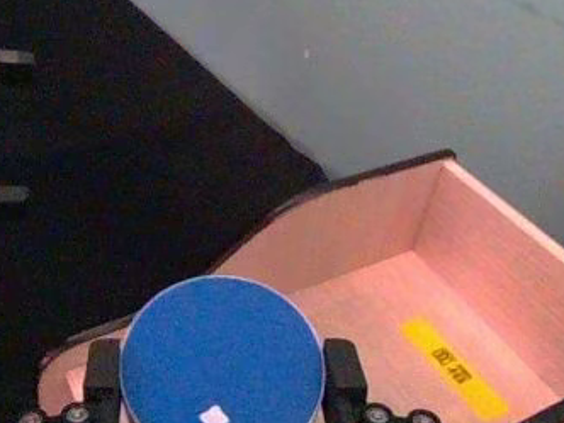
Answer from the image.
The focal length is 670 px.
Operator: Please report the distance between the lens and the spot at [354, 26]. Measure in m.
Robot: Its depth is about 0.439 m.
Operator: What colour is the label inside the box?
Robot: The label is yellow with dark markings.
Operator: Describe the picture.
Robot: A gripper holds a round blue-topped object over an open pinkish box with a yellow label inside, next to a black area and a grey-blue surface.
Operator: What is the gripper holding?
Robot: A round object with a blue top.
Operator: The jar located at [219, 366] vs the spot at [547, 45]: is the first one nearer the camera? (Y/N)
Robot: Y
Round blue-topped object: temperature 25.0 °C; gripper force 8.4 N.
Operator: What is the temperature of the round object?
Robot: Its temperature is 25.0 °C.
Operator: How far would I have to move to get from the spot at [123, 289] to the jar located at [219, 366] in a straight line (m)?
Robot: Roughly 0.253 m.
